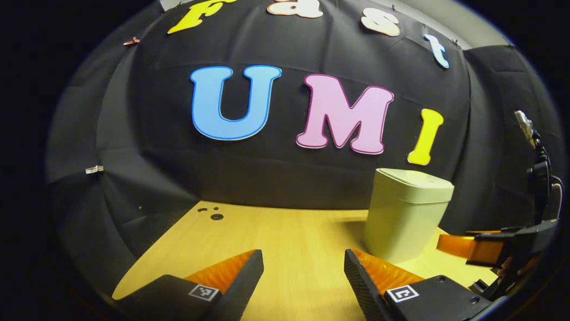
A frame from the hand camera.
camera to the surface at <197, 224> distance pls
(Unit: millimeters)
Approx. 565 millimetres
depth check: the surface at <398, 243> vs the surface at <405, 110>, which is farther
The surface at <405, 110>
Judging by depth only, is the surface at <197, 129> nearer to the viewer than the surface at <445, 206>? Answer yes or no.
No
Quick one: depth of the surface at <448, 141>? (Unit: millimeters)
Approx. 601 millimetres
